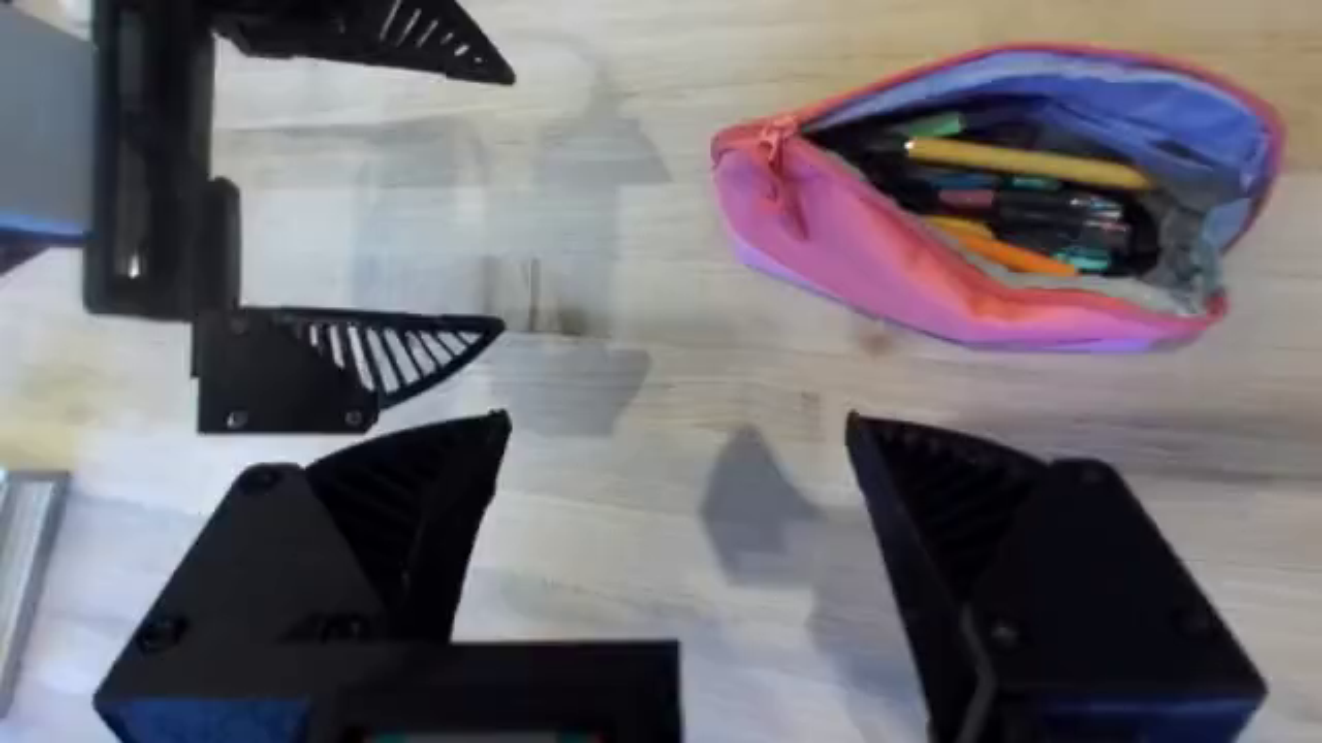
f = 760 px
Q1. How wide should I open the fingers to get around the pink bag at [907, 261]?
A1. It measures about 11.5 centimeters.

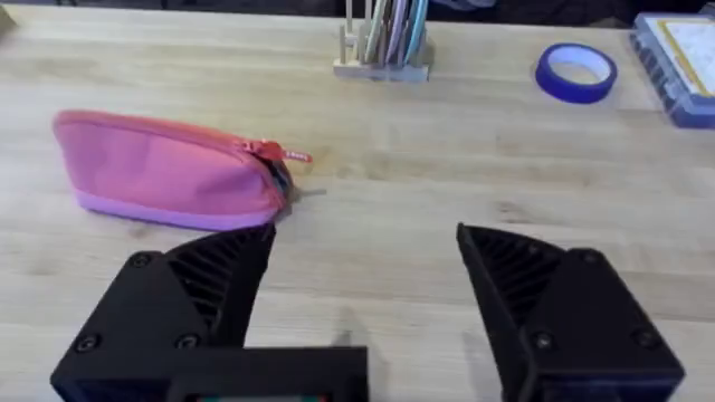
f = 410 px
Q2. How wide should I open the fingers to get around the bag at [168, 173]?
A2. It measures about 10.3 centimeters.

